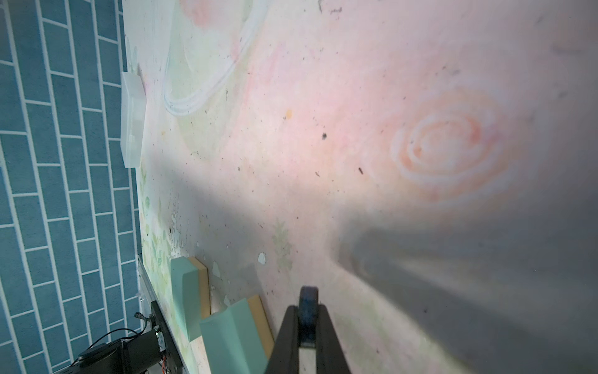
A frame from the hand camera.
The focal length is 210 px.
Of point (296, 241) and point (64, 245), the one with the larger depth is point (64, 245).
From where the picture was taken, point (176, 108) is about 11 inches away.
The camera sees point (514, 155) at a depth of 3 inches.
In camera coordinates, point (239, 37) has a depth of 7 inches.
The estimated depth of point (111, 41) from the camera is 19 inches.
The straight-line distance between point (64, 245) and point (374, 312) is 30 inches.
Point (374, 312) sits 4 inches from the camera.
